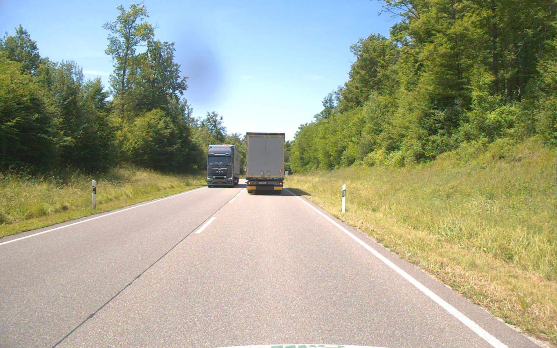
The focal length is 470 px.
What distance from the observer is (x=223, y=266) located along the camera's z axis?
7629 millimetres

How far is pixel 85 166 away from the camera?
34259 millimetres

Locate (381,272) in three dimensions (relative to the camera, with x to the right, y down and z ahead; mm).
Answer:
(1532, 1491, 7257)

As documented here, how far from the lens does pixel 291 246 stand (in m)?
9.81

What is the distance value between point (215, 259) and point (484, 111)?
68.4 ft

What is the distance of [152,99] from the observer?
65148mm

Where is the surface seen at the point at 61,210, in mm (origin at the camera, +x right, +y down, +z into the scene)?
(-8509, 1441, 18000)

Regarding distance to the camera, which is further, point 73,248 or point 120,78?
point 120,78

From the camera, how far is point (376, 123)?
46.9 m

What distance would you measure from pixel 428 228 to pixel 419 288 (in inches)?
264

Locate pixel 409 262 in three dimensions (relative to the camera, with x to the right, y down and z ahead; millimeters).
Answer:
(2172, 1504, 8050)

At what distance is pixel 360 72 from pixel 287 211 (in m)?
60.9

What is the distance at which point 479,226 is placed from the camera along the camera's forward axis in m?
10.9

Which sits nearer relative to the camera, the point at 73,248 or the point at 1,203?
the point at 73,248

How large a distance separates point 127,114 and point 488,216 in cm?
4266

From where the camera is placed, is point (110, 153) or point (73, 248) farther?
point (110, 153)

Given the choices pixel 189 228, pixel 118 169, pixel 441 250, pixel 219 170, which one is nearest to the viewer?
pixel 441 250

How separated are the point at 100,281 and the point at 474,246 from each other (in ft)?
23.9

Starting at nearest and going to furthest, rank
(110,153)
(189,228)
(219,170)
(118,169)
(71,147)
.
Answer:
1. (189,228)
2. (71,147)
3. (110,153)
4. (118,169)
5. (219,170)

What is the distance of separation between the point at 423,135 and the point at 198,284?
2663cm

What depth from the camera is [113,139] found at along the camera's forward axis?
3675cm

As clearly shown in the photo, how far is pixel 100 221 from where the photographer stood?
1416 centimetres

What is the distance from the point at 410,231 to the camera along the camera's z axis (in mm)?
12548
